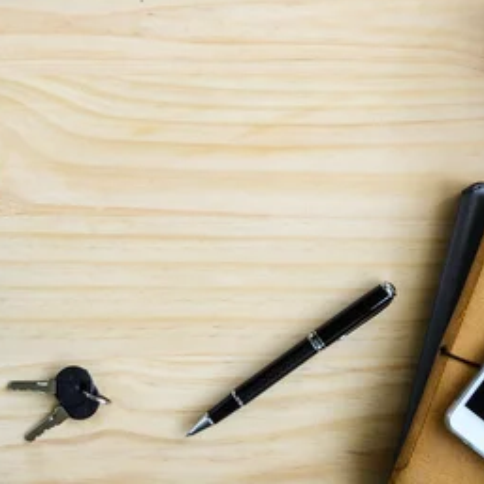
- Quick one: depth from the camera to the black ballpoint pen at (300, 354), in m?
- 0.70 m
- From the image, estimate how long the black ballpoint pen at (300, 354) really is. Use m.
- 0.14 m
